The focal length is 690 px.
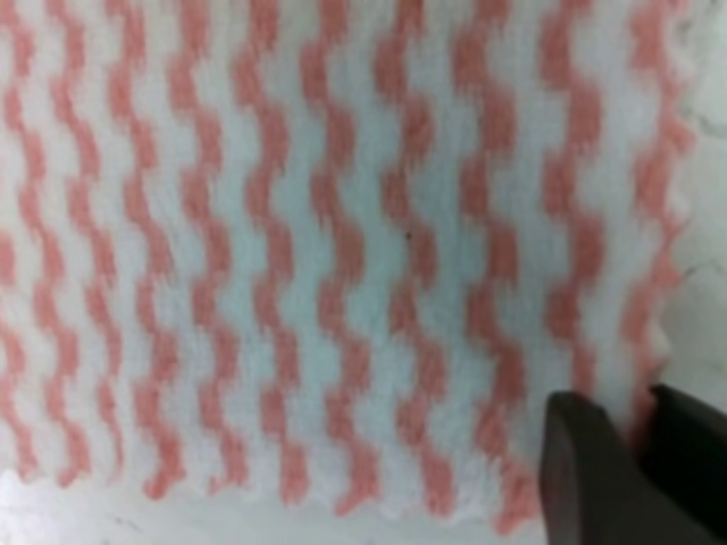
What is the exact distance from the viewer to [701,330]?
126mm

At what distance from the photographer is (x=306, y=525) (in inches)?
6.14

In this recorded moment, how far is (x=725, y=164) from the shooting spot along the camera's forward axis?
0.383 feet

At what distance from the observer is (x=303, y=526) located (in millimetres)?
156

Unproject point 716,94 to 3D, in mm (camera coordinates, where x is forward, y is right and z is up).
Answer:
(114, 60, 32)

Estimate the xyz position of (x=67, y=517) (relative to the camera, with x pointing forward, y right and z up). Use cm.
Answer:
(16.6, -6.7, -5.3)

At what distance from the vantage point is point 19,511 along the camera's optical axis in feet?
0.555

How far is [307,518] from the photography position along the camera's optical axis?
157 mm

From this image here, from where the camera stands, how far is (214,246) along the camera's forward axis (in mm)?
147

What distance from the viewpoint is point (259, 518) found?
0.155m

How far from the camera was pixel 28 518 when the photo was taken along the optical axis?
0.169 meters

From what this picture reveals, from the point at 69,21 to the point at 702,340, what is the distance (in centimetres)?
13.4

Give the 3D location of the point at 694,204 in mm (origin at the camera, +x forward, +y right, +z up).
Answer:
(121, 60, 15)
